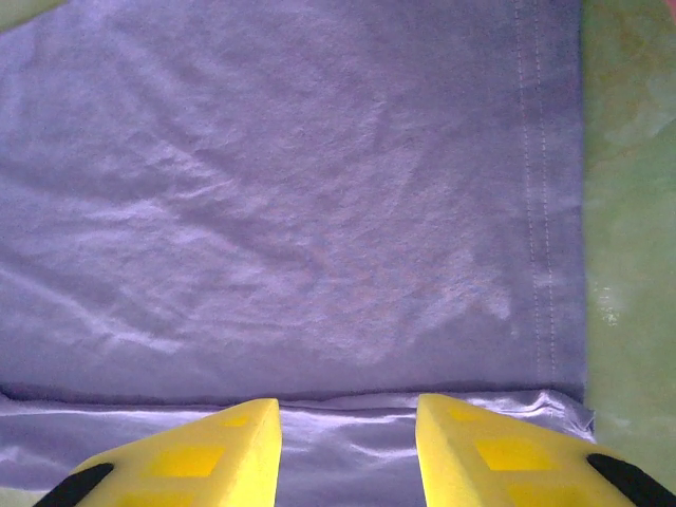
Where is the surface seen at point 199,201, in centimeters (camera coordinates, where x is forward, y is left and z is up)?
(21.2, 7.3, 2.7)

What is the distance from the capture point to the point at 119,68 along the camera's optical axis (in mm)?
197

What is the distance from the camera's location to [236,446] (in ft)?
0.224

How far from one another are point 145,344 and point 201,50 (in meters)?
0.176

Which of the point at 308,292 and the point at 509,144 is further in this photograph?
the point at 308,292

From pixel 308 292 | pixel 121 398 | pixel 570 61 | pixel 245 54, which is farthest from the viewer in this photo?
pixel 121 398

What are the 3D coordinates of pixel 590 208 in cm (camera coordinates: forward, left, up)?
(17.1, -10.5, 1.9)

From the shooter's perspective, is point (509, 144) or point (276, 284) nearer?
point (509, 144)

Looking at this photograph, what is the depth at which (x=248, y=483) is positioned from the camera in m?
0.068

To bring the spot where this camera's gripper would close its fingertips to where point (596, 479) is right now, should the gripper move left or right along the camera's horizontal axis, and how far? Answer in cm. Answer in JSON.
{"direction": "right", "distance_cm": 3.4}

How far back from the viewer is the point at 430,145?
177 millimetres

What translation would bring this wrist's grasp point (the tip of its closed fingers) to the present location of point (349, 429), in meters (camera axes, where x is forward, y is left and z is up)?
(0.145, -0.003, -0.065)

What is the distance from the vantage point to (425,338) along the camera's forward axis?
20.9 centimetres

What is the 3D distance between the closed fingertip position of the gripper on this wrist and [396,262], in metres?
0.113

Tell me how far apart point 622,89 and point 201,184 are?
188 mm

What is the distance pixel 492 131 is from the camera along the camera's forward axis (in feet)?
0.555

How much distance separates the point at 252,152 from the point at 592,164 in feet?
0.484

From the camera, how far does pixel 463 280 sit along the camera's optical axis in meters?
0.194

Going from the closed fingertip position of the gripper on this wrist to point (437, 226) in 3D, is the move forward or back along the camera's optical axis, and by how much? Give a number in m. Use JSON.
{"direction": "forward", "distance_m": 0.095}

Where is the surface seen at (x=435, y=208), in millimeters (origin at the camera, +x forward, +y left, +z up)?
(186, -43, 21)

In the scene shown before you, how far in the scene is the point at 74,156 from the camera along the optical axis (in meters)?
0.220

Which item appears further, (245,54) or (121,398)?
(121,398)

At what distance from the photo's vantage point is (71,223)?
23.6 centimetres

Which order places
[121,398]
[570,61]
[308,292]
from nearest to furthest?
[570,61] < [308,292] < [121,398]

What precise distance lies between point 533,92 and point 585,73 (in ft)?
0.061

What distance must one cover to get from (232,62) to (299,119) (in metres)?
0.039

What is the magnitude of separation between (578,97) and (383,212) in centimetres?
9.0
